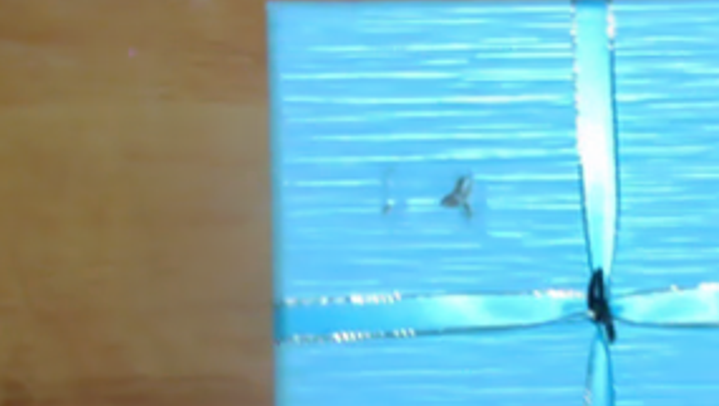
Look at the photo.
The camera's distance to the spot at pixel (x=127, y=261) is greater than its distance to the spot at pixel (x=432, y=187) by 9.0 centimetres.
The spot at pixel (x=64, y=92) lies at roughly 37.0 centimetres from the camera.
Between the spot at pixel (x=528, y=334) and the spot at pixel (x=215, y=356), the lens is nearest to the spot at pixel (x=528, y=334).
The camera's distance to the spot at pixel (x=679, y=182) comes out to 26.4 centimetres.
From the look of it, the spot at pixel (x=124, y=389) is 35.8 centimetres from the camera.
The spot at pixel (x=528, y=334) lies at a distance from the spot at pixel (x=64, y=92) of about 17.6 centimetres.
